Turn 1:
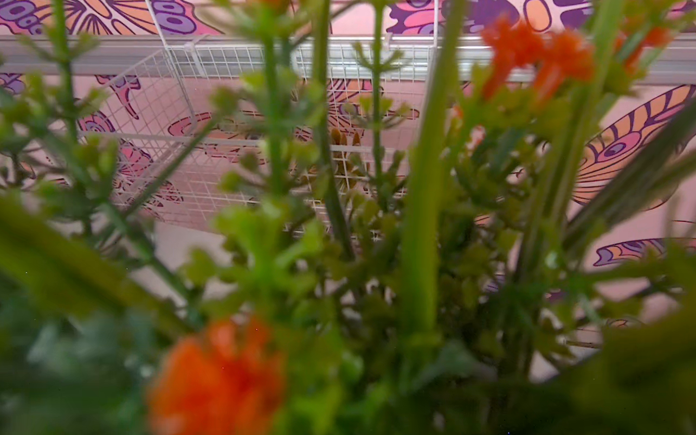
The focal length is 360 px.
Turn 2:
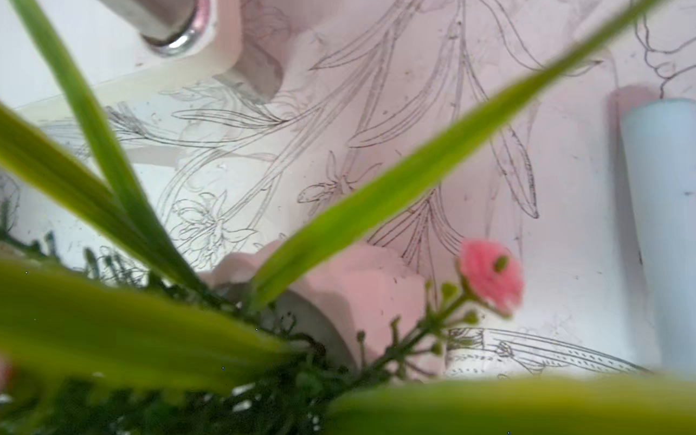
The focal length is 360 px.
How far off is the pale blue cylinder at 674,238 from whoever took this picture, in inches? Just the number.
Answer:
4.7
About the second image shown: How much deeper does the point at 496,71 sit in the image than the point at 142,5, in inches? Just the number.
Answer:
1.7
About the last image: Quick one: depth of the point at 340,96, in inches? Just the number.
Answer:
7.4
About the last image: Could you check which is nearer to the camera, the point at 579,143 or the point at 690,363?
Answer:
point at 690,363
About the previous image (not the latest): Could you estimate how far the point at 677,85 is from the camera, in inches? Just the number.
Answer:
12.0
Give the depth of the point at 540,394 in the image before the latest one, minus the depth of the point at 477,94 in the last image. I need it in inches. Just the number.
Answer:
-4.0
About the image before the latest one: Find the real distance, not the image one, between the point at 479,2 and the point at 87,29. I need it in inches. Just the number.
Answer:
16.3
